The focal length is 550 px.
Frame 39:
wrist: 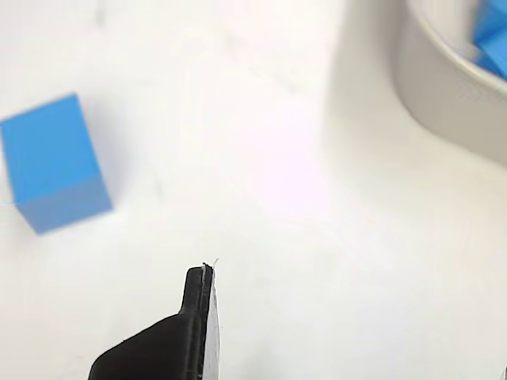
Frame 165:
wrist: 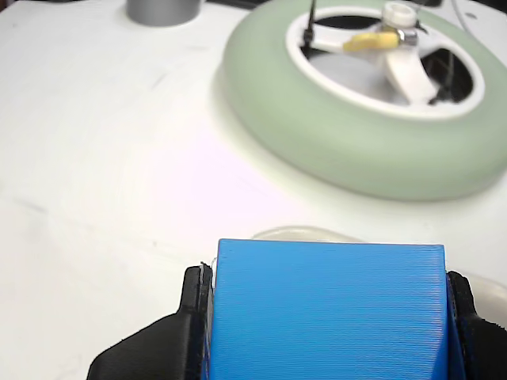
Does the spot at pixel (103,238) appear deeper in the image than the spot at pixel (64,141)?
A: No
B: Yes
A
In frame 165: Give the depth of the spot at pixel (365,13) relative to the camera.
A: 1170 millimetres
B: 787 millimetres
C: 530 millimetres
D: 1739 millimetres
C
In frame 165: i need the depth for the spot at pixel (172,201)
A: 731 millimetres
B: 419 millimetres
B
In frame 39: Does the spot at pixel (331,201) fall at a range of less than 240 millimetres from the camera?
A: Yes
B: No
B
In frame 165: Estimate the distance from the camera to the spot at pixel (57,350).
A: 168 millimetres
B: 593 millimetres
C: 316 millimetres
C
